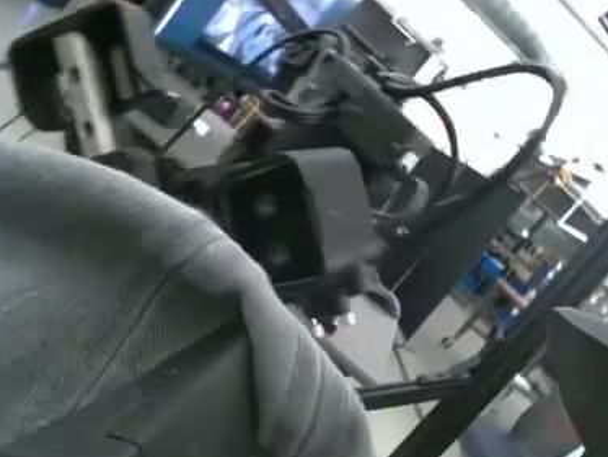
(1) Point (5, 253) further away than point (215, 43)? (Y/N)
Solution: N
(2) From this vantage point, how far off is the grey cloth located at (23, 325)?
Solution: 103 mm
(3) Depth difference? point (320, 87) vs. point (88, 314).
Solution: 134 mm
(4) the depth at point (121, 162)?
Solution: 176 mm
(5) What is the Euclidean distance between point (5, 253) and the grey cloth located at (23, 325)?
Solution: 16 mm
